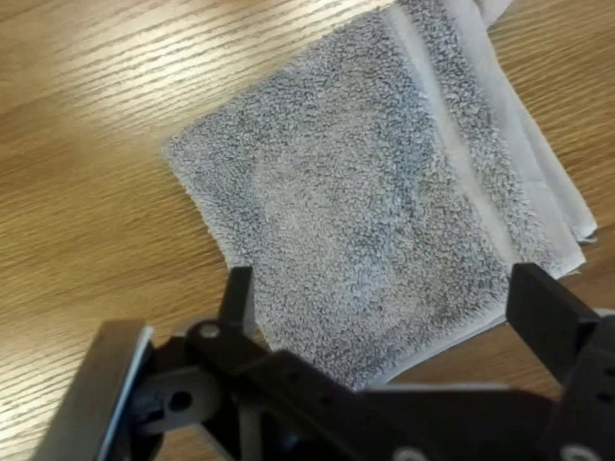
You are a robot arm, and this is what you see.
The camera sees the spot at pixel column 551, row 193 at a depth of 9.8 inches.
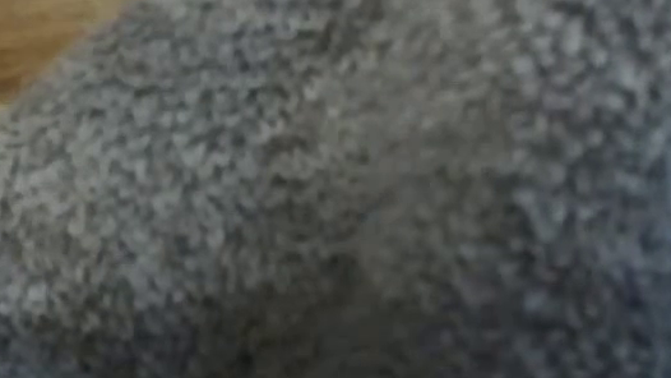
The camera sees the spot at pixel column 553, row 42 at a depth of 4.3 inches.
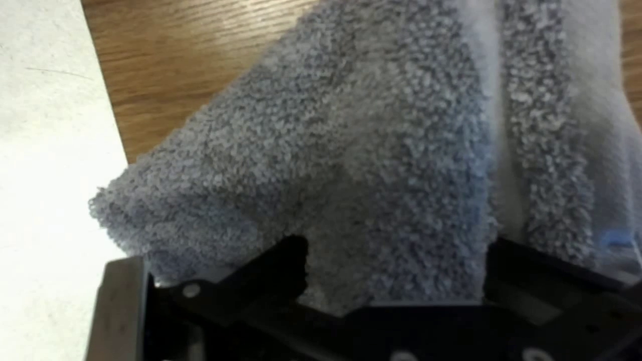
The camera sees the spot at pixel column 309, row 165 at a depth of 4.9 inches.
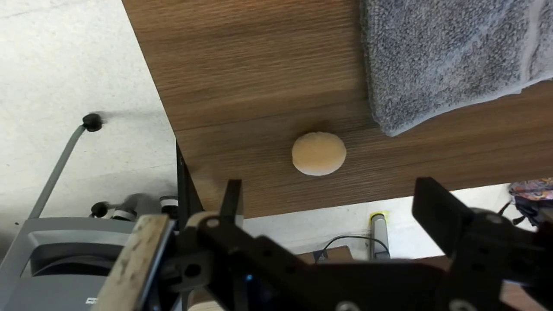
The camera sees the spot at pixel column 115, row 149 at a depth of 46.3 inches.
